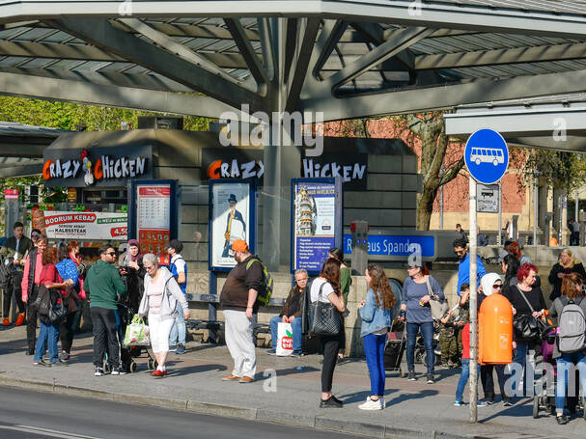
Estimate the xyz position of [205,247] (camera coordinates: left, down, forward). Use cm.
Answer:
(191, 61, 3118)

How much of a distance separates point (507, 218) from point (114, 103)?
48.9m

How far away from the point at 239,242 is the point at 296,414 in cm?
328

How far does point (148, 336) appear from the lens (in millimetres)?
20375

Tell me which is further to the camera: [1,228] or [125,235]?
[1,228]

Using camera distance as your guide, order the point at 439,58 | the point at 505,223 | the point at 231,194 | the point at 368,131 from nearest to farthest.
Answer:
the point at 231,194
the point at 439,58
the point at 368,131
the point at 505,223

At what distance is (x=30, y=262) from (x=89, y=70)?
10.5 m

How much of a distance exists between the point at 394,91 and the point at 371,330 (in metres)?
11.2

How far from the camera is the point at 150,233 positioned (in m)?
26.3

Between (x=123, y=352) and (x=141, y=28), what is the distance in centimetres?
613

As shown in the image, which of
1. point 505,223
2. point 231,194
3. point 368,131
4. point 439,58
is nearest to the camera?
point 231,194

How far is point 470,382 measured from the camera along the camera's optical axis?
16.3 meters

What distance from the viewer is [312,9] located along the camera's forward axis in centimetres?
2066

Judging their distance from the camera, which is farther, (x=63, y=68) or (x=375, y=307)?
(x=63, y=68)

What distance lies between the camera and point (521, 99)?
2370 centimetres

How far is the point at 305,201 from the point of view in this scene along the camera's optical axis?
23.7 m

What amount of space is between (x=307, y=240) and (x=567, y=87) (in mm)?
5984

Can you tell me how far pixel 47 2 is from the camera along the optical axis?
68.6 ft

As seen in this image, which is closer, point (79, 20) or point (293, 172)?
point (79, 20)

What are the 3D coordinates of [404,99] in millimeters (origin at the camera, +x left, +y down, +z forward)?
(-2128, -2295, 27525)

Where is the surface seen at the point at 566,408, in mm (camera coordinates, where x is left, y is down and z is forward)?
(-3115, 2156, 16513)

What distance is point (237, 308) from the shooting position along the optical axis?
1930cm

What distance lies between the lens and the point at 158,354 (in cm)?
1999
